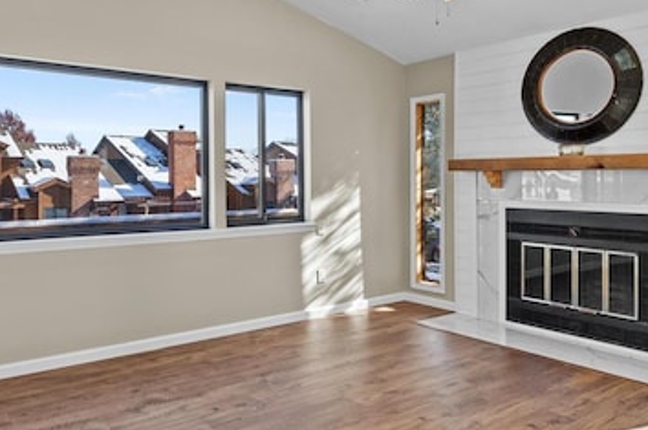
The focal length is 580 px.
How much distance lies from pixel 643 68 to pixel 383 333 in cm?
285

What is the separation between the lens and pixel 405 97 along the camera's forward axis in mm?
6278

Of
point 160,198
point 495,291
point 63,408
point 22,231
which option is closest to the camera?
point 63,408

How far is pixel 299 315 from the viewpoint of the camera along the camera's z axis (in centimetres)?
545

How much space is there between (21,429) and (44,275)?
1.18 metres

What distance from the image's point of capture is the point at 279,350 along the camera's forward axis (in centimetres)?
453

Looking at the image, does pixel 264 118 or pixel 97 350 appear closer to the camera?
pixel 97 350

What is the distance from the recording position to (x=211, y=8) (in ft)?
15.4

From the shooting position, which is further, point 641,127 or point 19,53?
point 641,127

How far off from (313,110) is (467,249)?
78.1 inches

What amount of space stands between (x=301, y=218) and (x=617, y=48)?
2.95 metres

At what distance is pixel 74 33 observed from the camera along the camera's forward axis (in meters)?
3.99

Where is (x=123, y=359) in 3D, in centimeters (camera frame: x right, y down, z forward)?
(-150, 107, 422)

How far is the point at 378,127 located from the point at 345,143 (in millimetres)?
496

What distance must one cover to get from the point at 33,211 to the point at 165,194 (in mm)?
1040

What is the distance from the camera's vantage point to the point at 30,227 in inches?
156

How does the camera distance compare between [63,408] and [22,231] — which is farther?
[22,231]

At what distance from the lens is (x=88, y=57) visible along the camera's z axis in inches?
160

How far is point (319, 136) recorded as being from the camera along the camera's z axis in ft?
18.2

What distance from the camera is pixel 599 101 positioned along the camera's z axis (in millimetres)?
4689

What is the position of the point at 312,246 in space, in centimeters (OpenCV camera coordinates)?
(-13, 29, 553)

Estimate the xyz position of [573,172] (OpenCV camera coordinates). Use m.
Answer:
(2.00, -0.35, 4.88)

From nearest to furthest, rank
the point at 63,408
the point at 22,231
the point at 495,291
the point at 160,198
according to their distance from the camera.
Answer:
the point at 63,408 → the point at 22,231 → the point at 160,198 → the point at 495,291
